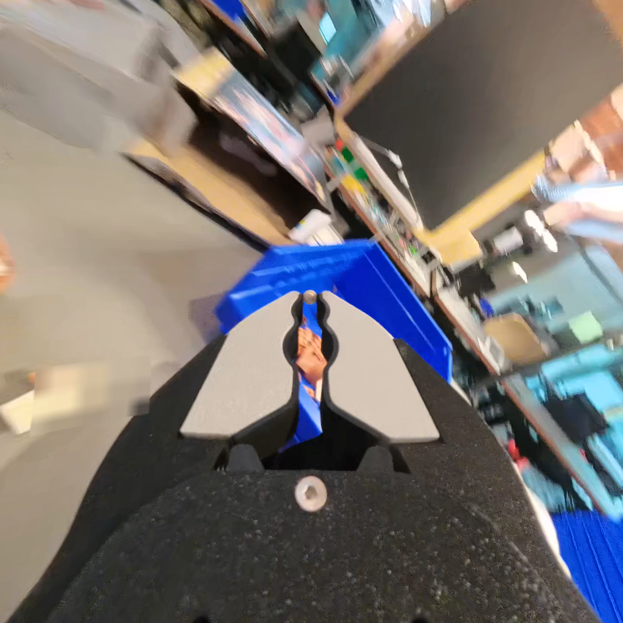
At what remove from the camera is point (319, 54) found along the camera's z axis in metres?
2.92

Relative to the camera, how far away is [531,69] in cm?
43.9

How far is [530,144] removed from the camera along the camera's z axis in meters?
0.45

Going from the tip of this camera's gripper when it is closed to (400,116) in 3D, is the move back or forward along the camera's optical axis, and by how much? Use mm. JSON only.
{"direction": "forward", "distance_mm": 327}

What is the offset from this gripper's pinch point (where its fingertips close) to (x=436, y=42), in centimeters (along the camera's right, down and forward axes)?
(21.2, -44.8, 29.9)

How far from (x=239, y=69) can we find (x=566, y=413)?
200.39 inches

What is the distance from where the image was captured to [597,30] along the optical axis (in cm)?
43.5

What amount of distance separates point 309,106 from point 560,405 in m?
4.72

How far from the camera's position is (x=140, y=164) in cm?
29.1

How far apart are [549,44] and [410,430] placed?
70.7 cm

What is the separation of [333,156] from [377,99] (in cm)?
135.4

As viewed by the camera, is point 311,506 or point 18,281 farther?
point 18,281

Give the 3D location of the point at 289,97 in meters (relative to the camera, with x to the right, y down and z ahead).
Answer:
(-0.276, -2.696, 3.293)

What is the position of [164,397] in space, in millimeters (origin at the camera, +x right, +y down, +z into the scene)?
(-41, 24, 72)

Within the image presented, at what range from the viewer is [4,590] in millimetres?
106

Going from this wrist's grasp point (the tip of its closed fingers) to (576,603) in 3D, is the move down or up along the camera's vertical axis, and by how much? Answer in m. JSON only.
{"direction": "down", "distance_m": 0.055}

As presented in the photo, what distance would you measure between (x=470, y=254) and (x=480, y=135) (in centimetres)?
141.0

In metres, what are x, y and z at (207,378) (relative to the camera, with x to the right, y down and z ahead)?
(-0.031, 0.020, 0.078)

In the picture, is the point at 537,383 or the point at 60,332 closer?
the point at 60,332

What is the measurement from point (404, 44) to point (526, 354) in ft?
6.21

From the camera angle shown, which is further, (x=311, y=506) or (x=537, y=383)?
(x=537, y=383)

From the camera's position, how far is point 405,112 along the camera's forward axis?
0.47 meters

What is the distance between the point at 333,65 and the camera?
10.576 ft

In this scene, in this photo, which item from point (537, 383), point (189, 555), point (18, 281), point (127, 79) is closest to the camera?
point (189, 555)

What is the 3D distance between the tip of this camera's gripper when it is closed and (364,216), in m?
1.62

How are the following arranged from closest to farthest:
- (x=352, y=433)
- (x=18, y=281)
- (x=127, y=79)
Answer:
(x=352, y=433) → (x=18, y=281) → (x=127, y=79)

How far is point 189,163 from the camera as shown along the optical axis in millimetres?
353
